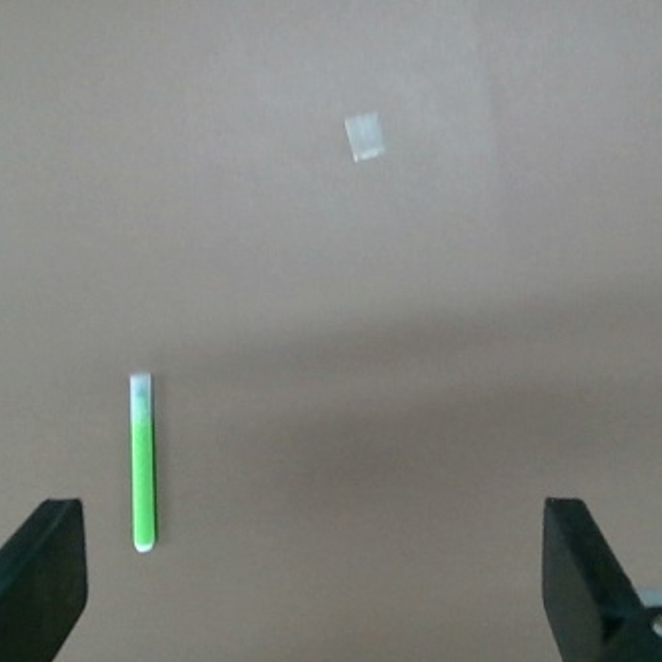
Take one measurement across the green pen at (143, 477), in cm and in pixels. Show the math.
Actual size ≈ 13.6 cm
Edges: (142, 374), (145, 552)
Apparent size = √((145 − 142)² + (552 − 374)²) = 178 px
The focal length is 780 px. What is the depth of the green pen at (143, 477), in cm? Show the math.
Distance from the camera = focal length × actual size ÷ apparent size = 780 × 13.6 ÷ 178 = 59.6 cm
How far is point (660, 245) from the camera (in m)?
0.558
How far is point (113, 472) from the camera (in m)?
0.587
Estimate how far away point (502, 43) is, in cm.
55.7
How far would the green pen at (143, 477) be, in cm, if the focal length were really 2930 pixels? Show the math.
Distance from the camera = focal length × actual size ÷ apparent size = 2930 × 13.6 ÷ 178 = 223.9 cm
